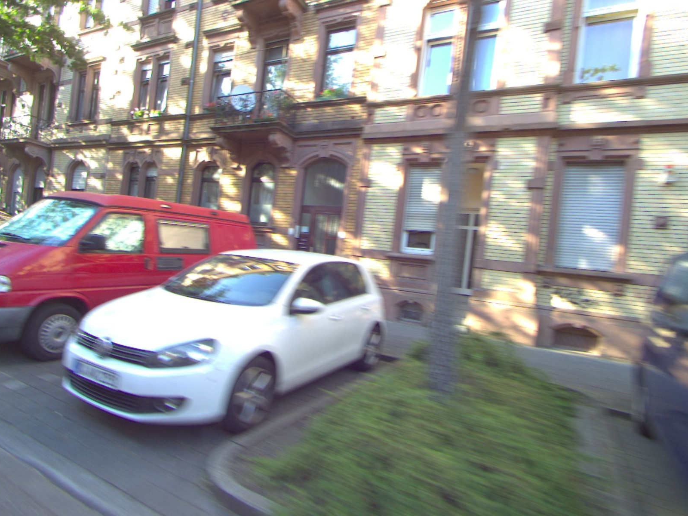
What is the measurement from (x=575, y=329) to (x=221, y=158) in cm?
1071

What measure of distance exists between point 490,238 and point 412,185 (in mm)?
2304

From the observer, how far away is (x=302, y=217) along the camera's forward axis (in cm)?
1236

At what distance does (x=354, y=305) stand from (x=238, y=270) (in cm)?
155

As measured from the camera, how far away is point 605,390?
231 inches

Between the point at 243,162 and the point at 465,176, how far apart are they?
10984 mm

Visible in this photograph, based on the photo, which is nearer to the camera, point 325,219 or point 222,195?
point 325,219

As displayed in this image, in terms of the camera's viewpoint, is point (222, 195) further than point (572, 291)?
Yes

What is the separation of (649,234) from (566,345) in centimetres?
256

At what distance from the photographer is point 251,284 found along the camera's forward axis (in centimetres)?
532

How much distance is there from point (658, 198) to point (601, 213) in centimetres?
93

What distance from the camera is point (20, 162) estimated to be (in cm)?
1843

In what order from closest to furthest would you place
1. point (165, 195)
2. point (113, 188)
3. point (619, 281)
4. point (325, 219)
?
1. point (619, 281)
2. point (325, 219)
3. point (165, 195)
4. point (113, 188)

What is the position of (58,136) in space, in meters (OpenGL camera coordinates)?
(-12.17, 4.97, -17.50)

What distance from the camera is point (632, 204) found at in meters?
8.53

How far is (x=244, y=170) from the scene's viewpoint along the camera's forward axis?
1293 cm

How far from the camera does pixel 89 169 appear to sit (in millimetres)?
16305

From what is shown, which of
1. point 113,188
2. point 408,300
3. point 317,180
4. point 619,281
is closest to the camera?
point 619,281

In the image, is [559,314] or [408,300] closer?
[559,314]

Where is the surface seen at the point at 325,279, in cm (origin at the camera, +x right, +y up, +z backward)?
(-22, -24, -487)

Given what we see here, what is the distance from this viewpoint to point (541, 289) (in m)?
9.13

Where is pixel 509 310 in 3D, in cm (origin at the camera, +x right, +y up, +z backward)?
(344, -107, -907)

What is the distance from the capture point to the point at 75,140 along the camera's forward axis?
1679 centimetres
